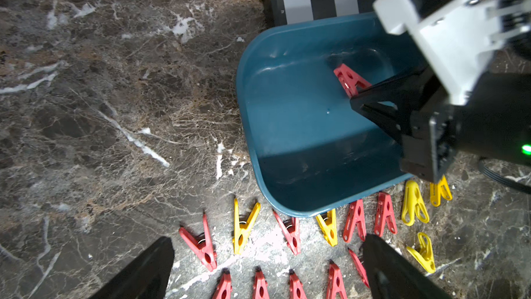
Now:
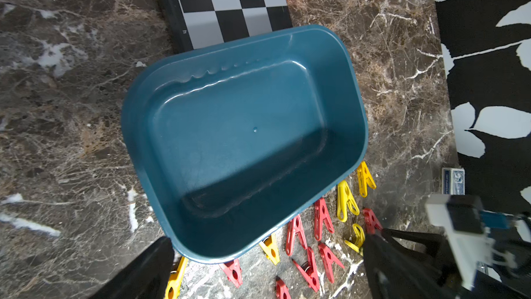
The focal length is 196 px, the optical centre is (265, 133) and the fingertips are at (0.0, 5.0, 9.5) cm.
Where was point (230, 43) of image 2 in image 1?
[321, 21]
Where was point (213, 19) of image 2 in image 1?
[307, 2]
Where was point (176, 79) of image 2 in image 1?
[271, 51]
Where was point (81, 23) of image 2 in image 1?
[203, 2]
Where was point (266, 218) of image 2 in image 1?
[328, 195]
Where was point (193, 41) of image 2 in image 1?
[287, 20]
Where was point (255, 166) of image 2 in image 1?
[324, 147]
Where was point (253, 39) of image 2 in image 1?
[341, 19]
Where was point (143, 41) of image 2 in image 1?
[244, 20]
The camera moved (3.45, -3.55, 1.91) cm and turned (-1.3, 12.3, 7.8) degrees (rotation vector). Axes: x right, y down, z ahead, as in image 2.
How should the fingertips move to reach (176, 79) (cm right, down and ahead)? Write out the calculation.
In image 1: (271, 51)
Lens distortion: small
Without the rotation = (271, 51) rotated by (1.3, -12.3, -7.8) degrees = (216, 47)
Shift in x = 216 - 176 = 40 px
Pixels from centre = 216 - 265 = -49 px
Depth = (focal length * move right - pixels from centre * move ahead) / shift = (196 * 3.45 - (-49) * 1.91) / 40 = (676.2 - (-93.59)) / 40 = 769.79 / 40 = 19.2 cm
Right of the camera ~ -8.7 cm
Down from the camera ~ -5.0 cm
From the fingertips = (right, down, depth) - fingertips = (-8.7, -5.0, 19.2) - (0.0, 5.0, 9.5) = (-8.7, -10.0, 9.7) cm
Would closing now pinch that exact spot? no
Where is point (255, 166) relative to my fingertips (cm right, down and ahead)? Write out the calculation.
In image 1: (324, 147)
Lens distortion: small
Without the rotation = (324, 147) rotated by (1.3, -12.3, -7.8) degrees = (281, 137)
Shift in y = 137 - 166 = -29 px
Pixels from centre = 137 - 133 = 4 px
Depth = (focal length * move down - pixels from centre * move ahead) / shift = (196 * (-3.55) - 4 * 1.91) / (-29) = (-695.8 - 7.64) / (-29) = -703.44 / (-29) = 24.3 cm
Right of the camera ~ -1.2 cm
Down from the camera ~ 3.9 cm
From the fingertips = (right, down, depth) - fingertips = (-1.2, 3.9, 24.3) - (0.0, 5.0, 9.5) = (-1.2, -1.1, 14.8) cm
Would closing now pinch that exact spot? no
